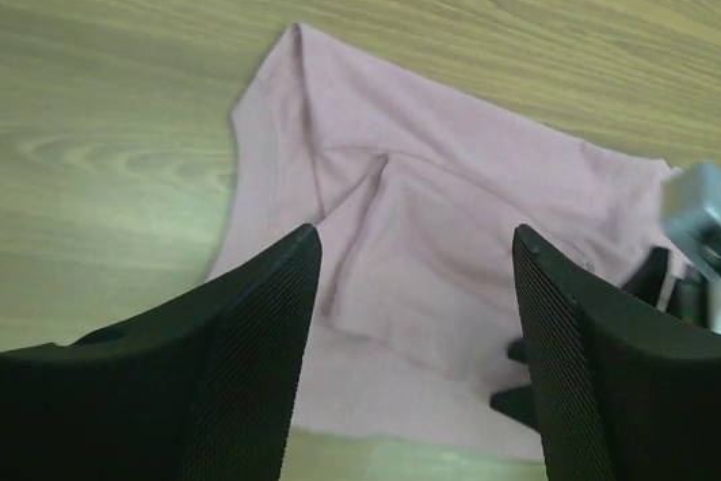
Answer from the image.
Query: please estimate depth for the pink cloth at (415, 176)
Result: 35.9 centimeters
